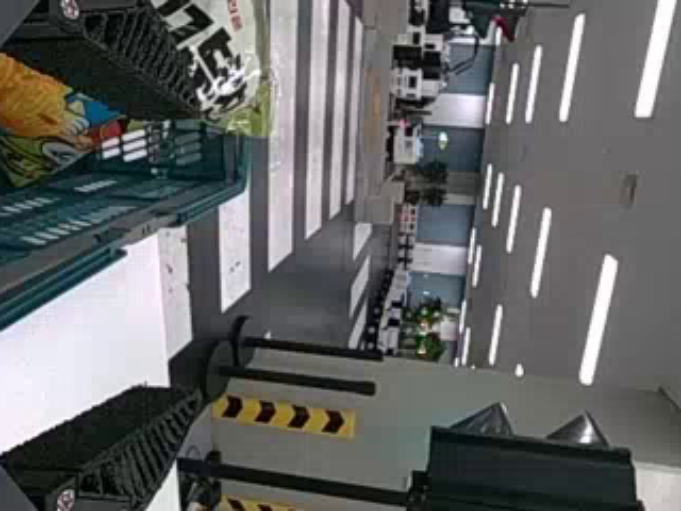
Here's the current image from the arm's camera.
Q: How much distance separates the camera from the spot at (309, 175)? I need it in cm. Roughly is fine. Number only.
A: 412
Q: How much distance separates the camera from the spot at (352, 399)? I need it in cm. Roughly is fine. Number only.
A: 269
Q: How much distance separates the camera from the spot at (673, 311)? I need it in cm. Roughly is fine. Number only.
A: 280
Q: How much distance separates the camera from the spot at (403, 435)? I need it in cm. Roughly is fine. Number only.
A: 244
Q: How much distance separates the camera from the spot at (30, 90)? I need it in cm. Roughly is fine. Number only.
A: 29
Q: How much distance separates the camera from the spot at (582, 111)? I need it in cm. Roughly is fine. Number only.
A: 509
